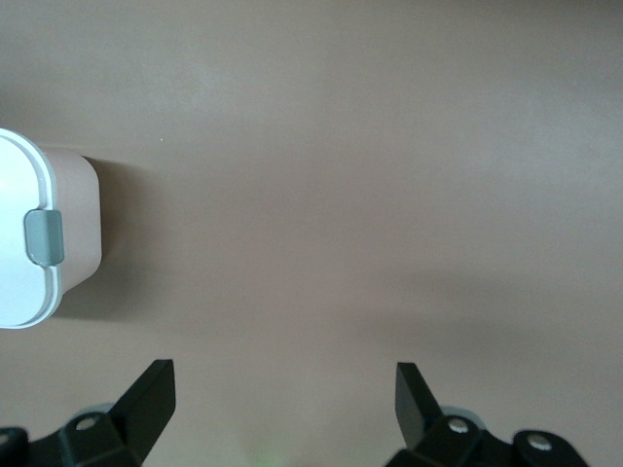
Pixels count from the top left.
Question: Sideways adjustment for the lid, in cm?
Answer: left by 30.2 cm

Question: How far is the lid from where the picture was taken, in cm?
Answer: about 41.7 cm

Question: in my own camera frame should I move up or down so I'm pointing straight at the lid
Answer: up

